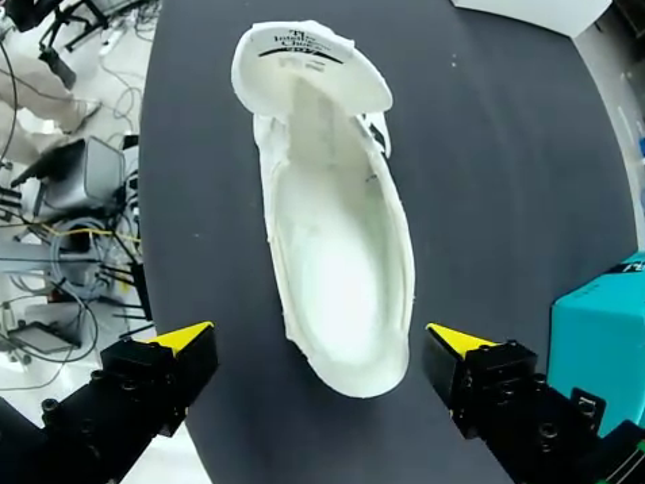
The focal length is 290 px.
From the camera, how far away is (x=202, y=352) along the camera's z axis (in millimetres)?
95

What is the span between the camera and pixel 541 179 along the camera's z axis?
0.826 ft

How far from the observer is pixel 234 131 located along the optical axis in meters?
0.241

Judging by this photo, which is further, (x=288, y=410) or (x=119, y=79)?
(x=119, y=79)

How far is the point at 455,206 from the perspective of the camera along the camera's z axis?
245 millimetres

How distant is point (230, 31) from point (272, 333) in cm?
32.1

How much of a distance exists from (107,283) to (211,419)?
869 millimetres

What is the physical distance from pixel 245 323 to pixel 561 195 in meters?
0.376

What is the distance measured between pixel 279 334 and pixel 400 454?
188mm

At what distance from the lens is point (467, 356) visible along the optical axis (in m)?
0.073

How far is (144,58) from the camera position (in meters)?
1.008

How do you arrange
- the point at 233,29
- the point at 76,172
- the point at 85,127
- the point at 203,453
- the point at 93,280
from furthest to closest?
the point at 85,127
the point at 93,280
the point at 76,172
the point at 233,29
the point at 203,453

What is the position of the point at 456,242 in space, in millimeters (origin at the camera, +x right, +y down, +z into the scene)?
(123, 2, 243)

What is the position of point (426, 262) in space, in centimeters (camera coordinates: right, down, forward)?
(9.2, 1.9, 24.1)

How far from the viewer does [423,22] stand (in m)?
0.256

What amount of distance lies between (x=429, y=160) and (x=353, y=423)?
0.259 metres

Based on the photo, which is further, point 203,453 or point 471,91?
point 471,91

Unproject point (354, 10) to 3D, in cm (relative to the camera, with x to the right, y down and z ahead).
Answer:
(3.9, -27.1, 25.4)

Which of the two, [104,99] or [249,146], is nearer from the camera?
[249,146]

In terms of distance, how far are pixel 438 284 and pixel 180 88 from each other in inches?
12.67

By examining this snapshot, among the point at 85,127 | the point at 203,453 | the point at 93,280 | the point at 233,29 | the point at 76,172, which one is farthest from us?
the point at 85,127

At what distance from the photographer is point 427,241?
0.242 m

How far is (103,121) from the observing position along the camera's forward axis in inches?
38.84
